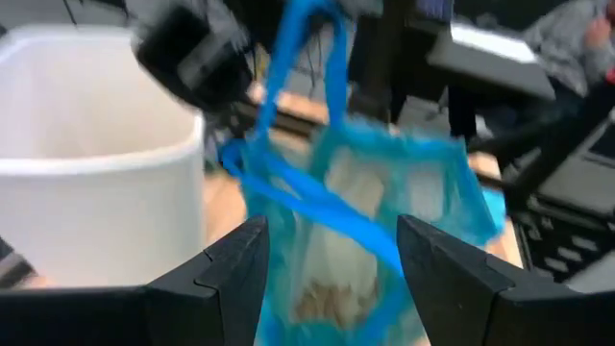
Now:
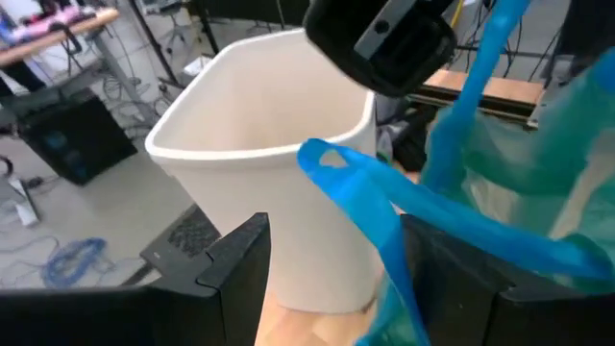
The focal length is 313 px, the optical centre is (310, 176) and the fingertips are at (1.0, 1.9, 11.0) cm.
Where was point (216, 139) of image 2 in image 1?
[14, 148]
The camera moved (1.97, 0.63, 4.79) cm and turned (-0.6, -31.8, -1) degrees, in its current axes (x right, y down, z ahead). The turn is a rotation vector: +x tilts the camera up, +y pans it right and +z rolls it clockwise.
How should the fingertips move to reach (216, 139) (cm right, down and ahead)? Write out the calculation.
In image 1: (14, 148)
Lens distortion: small, but the point shifts too little to triangulate reliably
Depth ≈ 33.9 cm
Right of the camera = (x − centre x) × depth / focal length = (216 − 310) × 33.9 / 313 = -10.2 cm
Down from the camera = (y − centre y) × depth / focal length = (139 − 176) × 33.9 / 313 = -4.0 cm
Offset = (right, down, depth) − fingertips = (-10.2, -4.0, 33.9) − (1.0, 1.9, 11.0) = (-11.2, -5.9, 22.9) cm
Between the fingers? no
